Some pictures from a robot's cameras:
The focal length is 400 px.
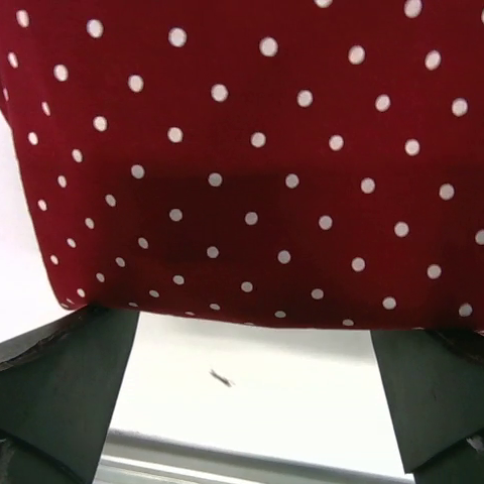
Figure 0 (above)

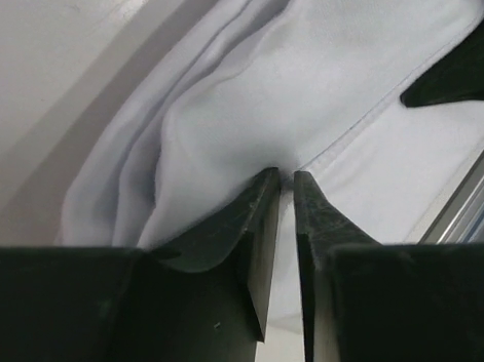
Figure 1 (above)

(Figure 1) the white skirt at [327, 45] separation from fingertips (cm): 5.0
